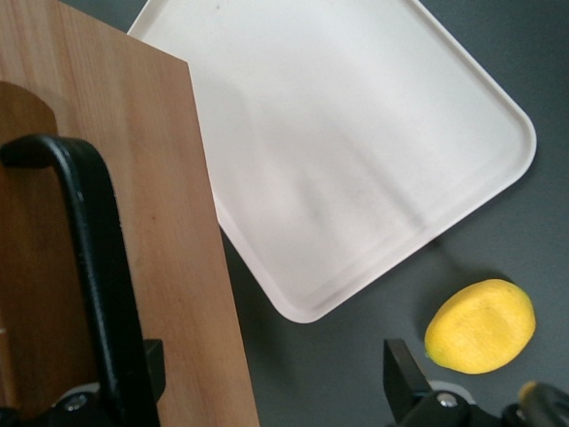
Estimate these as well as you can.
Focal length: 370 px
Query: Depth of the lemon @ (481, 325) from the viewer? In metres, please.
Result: The camera is 0.261 metres from the lemon @ (481, 325).
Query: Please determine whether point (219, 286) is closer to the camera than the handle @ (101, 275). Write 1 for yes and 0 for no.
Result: 0
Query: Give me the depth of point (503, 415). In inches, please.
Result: Looks like 3.6 inches.
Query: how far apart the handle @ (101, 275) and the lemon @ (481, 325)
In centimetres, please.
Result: roughly 25.6 centimetres
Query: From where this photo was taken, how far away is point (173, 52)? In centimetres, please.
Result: Point (173, 52) sits about 40.9 centimetres away.
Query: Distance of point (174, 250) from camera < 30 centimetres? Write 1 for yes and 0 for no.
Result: 1
